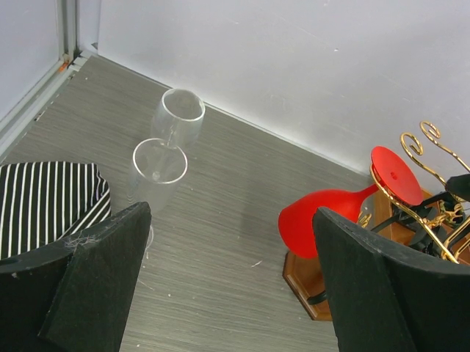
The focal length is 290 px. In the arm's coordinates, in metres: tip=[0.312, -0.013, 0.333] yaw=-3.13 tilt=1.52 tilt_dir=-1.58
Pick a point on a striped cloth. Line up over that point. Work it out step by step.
Striped cloth: at (51, 199)
Spot straight below the gripper: (137, 316)
Offset right in the image ≈ -0.148 m
Offset up in the image ≈ 0.130 m
Image right, in the arm's axes = (cos(yaw), sin(yaw)) = (cos(-3.13), sin(-3.13)) = (-1.000, -0.012)
Image up, in the arm's axes = (-sin(yaw), cos(yaw)) = (0.012, -1.000)
Move = offset right × image right + offset up × image up = -0.148 × (-1.000, -0.012) + 0.130 × (0.012, -1.000) = (0.150, -0.128) m
New position = tip + move = (0.312, -0.013) + (0.150, -0.128) = (0.462, -0.141) m
Length of the move = √(0.150² + (-0.128)²) = 0.197 m
Lined up already (within 0.02 m)? 0.197 ≥ 0.02, so no
